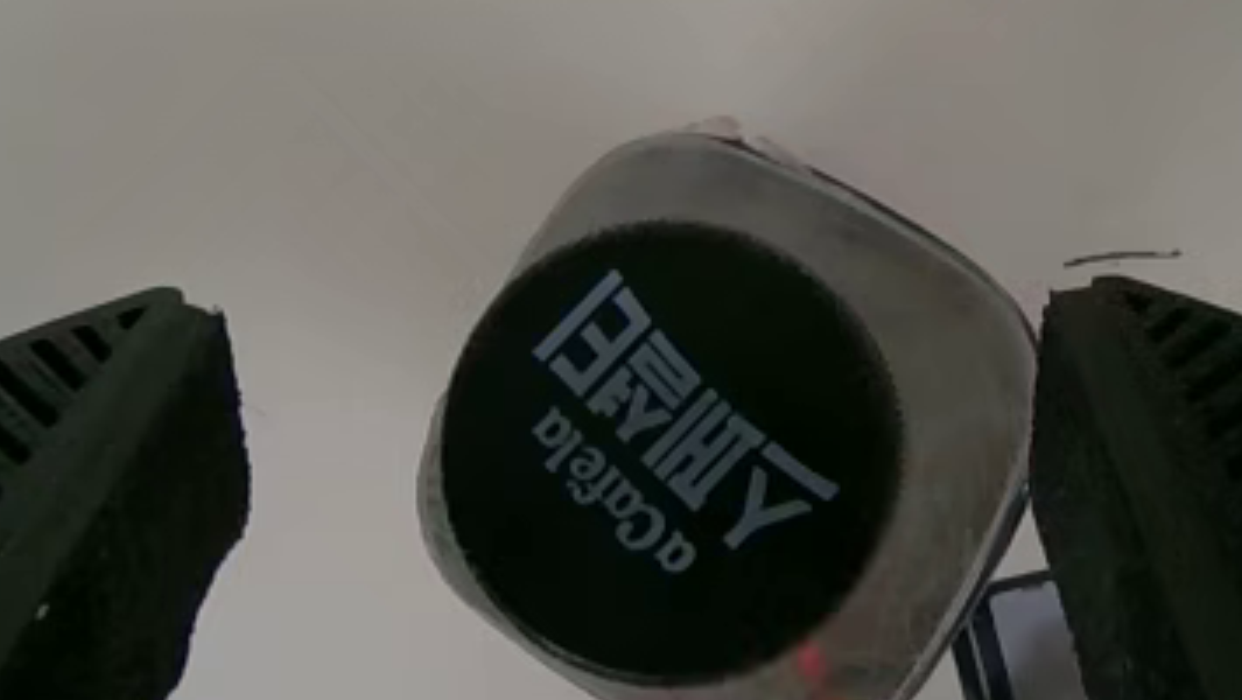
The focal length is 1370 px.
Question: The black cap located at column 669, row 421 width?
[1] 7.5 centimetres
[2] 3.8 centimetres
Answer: 2

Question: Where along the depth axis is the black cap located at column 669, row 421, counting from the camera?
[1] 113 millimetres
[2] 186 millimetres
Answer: 1

